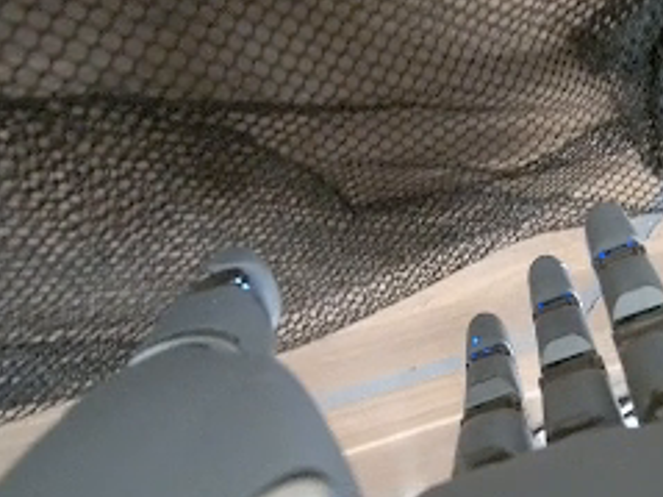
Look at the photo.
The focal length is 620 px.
- Depth to point (644, 231), please. (in centimetres) Just the number.
= 29.2
- Next, the distance between point (45, 31) and point (644, 231). (in centimetres) Just the number.
= 26.7
- How far from the camera would you say point (45, 31) is? (in centimetres) Just the number.
= 13.9
- How far from the camera would you say point (428, 331) is? (in centimetres) Just the number.
= 31.1
- Between point (406, 342) and point (353, 381), how far is it? (in centimetres) Just the number.
= 3.7
- Depth of point (153, 9) from the viewer? (in centimetres) Just the number.
= 13.9
- How far off is point (406, 342) from whoever took this picture? (in centimetres) Just the number.
= 31.4
